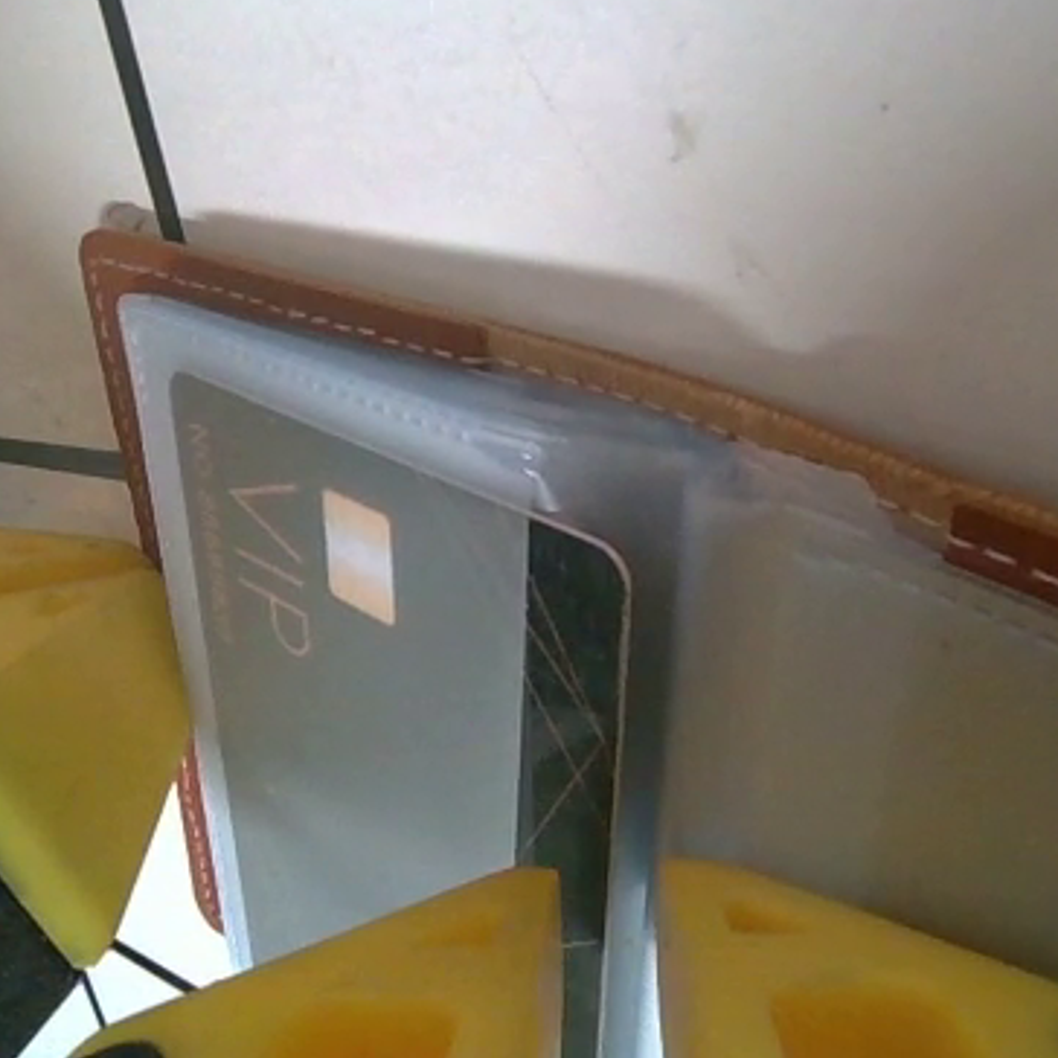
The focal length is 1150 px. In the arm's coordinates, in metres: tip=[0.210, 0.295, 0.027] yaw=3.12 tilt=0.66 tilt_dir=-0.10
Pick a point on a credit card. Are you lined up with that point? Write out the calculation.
Credit card: at (356, 696)
Where the gripper would land if lowered vertically: (654, 878)
Error right in the picture: about -0.036 m
Error up in the picture: about 0.004 m
Picture right, in the arm's axes = (cos(yaw), sin(yaw)) = (cos(3.12), sin(3.12)) = (-1.000, 0.022)
Picture up, in the arm's axes = (-sin(yaw), cos(yaw)) = (-0.022, -1.000)
Move = error right * picture right + error up * picture up = -0.036 * (-1.000, 0.022) + 0.004 * (-0.022, -1.000) = (0.036, -0.005) m
Target = tip + move = (0.210, 0.295) + (0.036, -0.005) = (0.246, 0.290) m
Distance to move = sqrt(0.036^2 + (-0.005)^2) = 0.036 m
Lined up (within 0.02 m)? 0.036 >= 0.02, so no
